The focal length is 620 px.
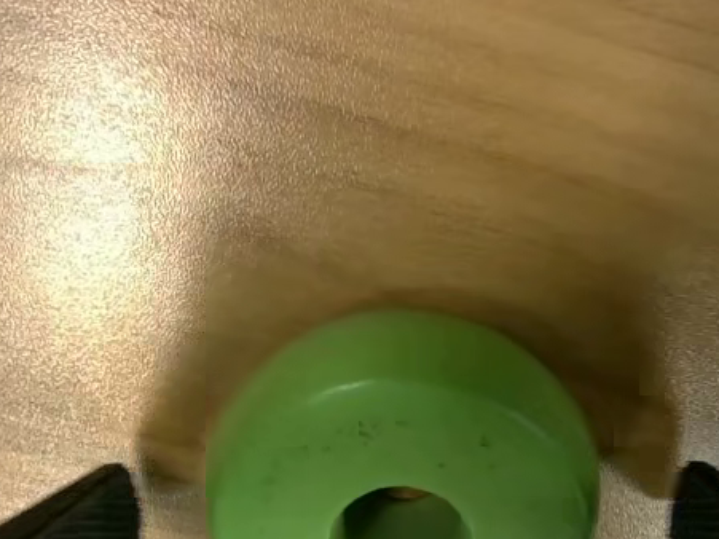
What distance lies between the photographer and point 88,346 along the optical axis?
9.3 centimetres

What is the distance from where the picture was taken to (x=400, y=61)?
7.6 cm

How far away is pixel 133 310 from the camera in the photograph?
0.091m

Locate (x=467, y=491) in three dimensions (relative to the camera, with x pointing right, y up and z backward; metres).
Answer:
(0.013, -0.027, -0.073)

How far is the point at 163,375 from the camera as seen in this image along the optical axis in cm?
9.4

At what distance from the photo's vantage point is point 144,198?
0.278 feet

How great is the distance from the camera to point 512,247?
8.3 cm

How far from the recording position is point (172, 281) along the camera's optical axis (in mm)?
89

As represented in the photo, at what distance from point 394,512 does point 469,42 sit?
0.065m

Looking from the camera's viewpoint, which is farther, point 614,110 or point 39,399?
point 39,399

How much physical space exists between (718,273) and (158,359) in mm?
81

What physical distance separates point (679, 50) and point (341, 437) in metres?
0.062

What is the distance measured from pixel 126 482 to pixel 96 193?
43 mm

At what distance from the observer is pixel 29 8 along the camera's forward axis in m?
0.078

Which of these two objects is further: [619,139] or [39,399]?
[39,399]

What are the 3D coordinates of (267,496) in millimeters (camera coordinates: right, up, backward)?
(-11, -28, -76)
